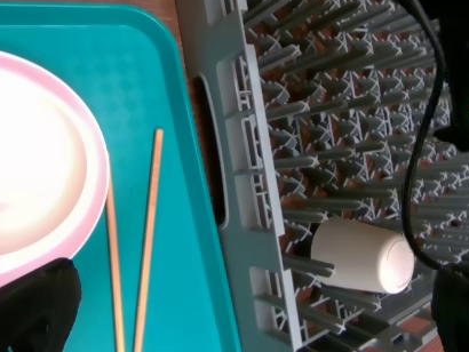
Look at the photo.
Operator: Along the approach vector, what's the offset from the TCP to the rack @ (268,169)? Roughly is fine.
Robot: 20 cm along the approach axis.
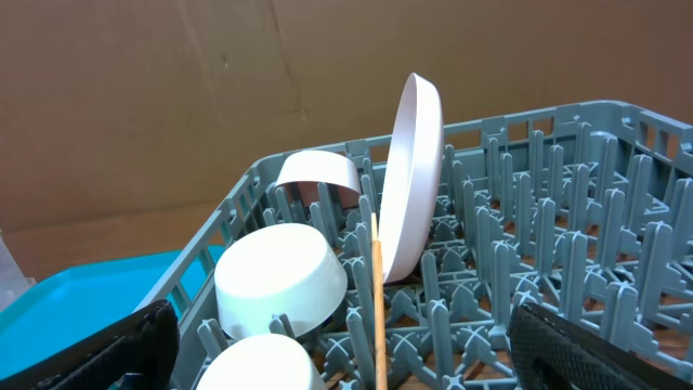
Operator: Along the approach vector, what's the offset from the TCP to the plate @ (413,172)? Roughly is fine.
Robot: 14 cm along the approach axis.
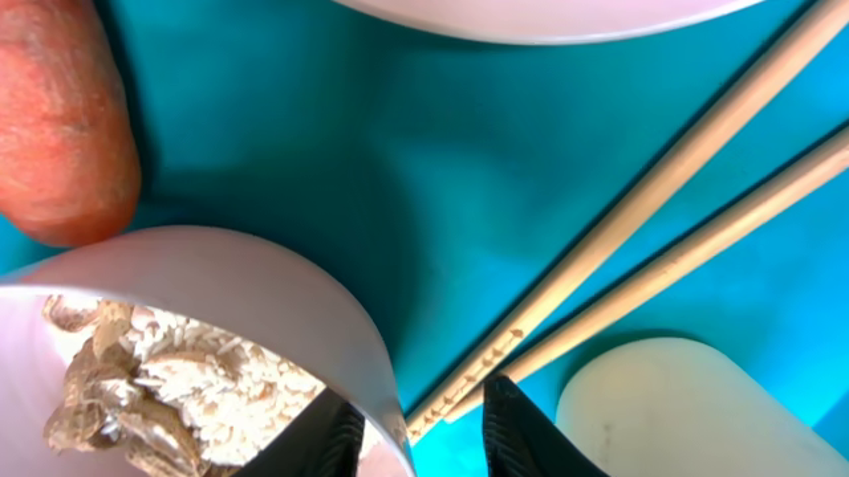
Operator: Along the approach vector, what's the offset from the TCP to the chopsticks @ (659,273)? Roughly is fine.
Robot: 3 cm along the approach axis.
